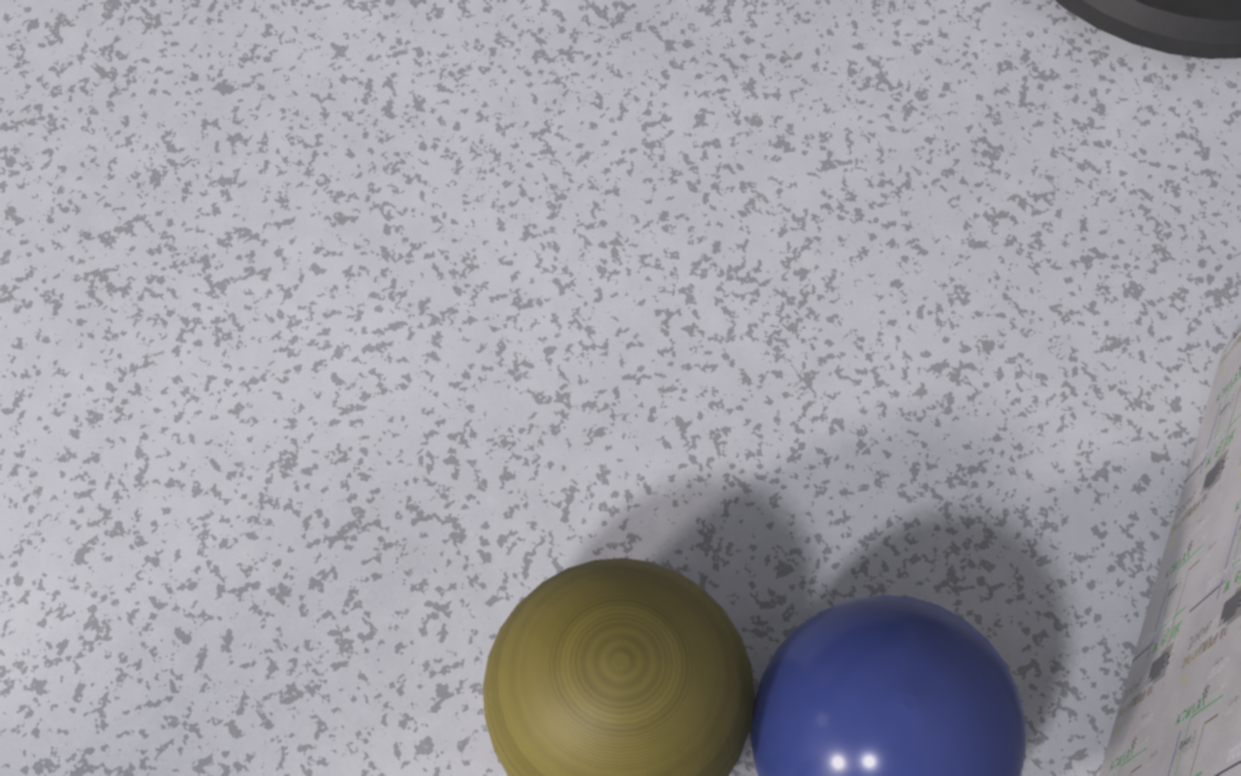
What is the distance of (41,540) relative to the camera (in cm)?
48.4

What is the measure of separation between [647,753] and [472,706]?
78 millimetres

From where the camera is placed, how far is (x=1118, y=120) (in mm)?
542

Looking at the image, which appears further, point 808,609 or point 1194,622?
point 808,609

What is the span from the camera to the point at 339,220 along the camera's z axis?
1.719 feet

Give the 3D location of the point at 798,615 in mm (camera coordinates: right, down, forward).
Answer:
(48, 62, 480)

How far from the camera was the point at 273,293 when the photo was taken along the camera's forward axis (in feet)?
1.69

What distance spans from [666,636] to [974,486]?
0.13 m

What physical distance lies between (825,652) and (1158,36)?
0.24 meters

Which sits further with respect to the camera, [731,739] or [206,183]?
[206,183]

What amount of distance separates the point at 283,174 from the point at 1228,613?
0.969 feet

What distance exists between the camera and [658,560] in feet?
1.59

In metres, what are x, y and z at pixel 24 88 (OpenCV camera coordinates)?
(-0.181, -0.091, 0.539)

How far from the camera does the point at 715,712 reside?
412 millimetres

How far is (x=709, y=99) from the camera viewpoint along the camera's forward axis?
21.36 inches

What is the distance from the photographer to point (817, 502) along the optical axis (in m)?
0.49

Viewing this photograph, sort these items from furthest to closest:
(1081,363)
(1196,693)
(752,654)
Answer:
(1081,363) → (752,654) → (1196,693)
